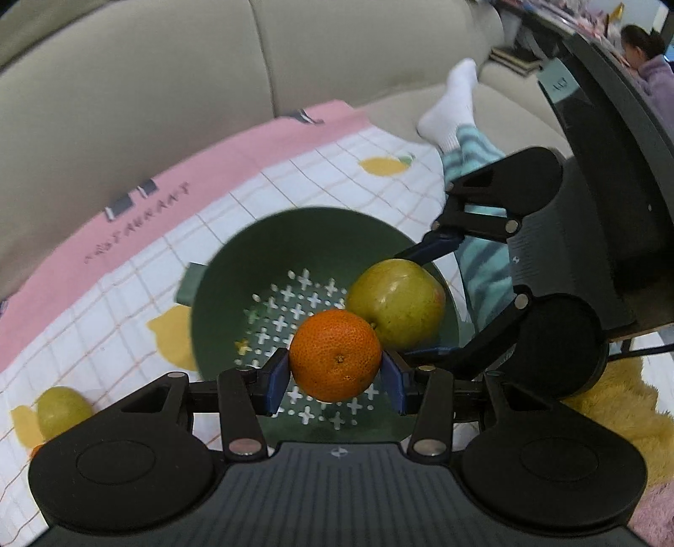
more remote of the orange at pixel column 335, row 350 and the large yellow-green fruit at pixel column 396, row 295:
The large yellow-green fruit.
